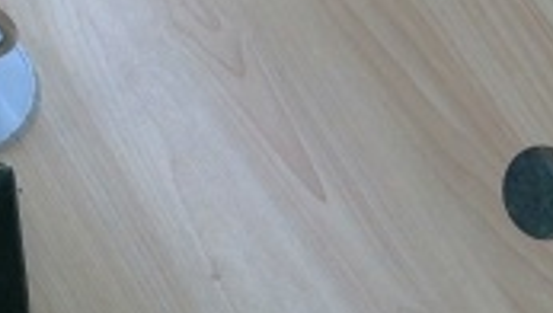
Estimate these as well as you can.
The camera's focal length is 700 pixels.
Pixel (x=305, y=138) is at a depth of 338 mm.
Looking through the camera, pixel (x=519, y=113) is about 367 mm away.
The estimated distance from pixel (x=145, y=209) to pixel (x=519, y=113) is 200 mm.
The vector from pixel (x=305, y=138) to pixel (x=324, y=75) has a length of 34 mm.
